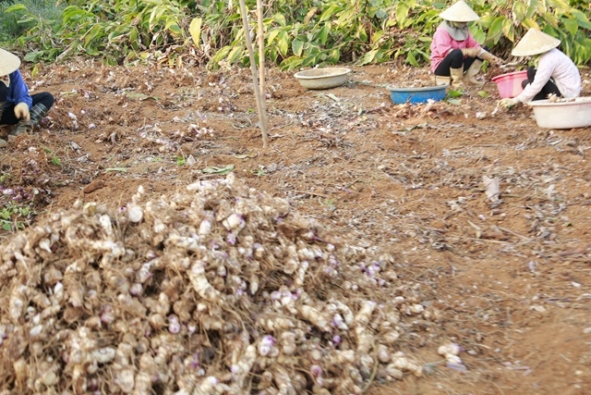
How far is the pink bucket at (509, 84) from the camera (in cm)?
484.0
